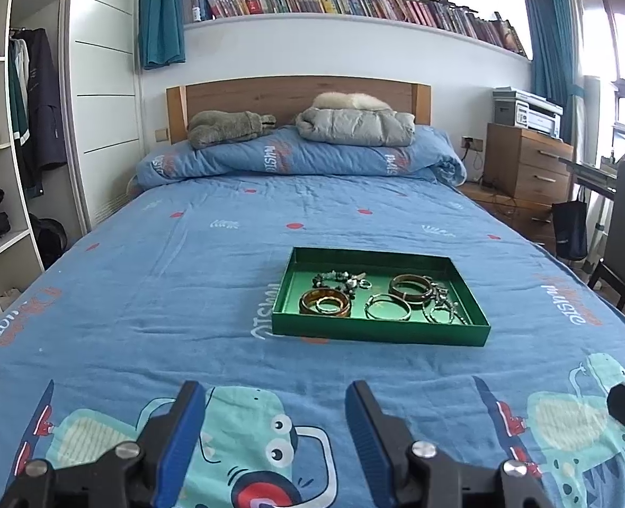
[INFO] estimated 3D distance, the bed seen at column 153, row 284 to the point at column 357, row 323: 376 mm
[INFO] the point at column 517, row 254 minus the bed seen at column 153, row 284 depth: 197 mm
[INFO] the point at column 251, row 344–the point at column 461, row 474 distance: 360 mm
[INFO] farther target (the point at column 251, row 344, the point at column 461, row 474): the point at column 251, row 344
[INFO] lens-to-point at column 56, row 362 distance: 346 mm
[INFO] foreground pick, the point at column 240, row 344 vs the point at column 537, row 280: the point at column 240, row 344
